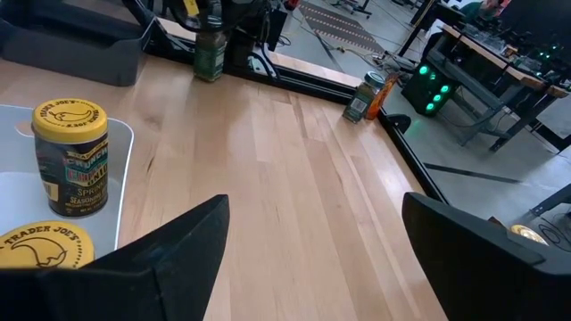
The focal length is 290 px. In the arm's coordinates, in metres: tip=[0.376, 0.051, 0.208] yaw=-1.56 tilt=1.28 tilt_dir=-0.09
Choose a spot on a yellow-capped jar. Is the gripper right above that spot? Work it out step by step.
Yellow-capped jar: pixel (70, 119)
Spot straight below the gripper: below the image
Offset right in the image ≈ -0.159 m
Offset up in the image ≈ 0.123 m
Image right, in the arm's axes = (cos(yaw), sin(yaw)) = (cos(-1.56), sin(-1.56)) = (0.011, -1.000)
Image up, in the arm's axes = (-sin(yaw), cos(yaw)) = (1.000, 0.011)
Move = offset right * image right + offset up * image up = -0.159 * (0.011, -1.000) + 0.123 * (1.000, 0.011) = (0.121, 0.160) m
Goal = tip + move = (0.376, 0.051) + (0.121, 0.160) = (0.497, 0.211) m
Distance to move = sqrt(0.121^2 + 0.160^2) = 0.201 m
Lined up (within 0.02 m)? 0.201 >= 0.02, so no
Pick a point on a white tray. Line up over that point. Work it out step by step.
White tray: pixel (24, 209)
Spot straight below the gripper: below the image
Offset right in the image ≈ -0.200 m
Offset up in the image ≈ 0.108 m
Image right, in the arm's axes = (cos(yaw), sin(yaw)) = (cos(-1.56), sin(-1.56)) = (0.011, -1.000)
Image up, in the arm's axes = (-sin(yaw), cos(yaw)) = (1.000, 0.011)
Move = offset right * image right + offset up * image up = -0.200 * (0.011, -1.000) + 0.108 * (1.000, 0.011) = (0.106, 0.201) m
Goal = tip + move = (0.376, 0.051) + (0.106, 0.201) = (0.482, 0.252) m
Distance to move = sqrt(0.106^2 + 0.201^2) = 0.227 m
Already lined up (within 0.02 m)? 0.227 >= 0.02, so no
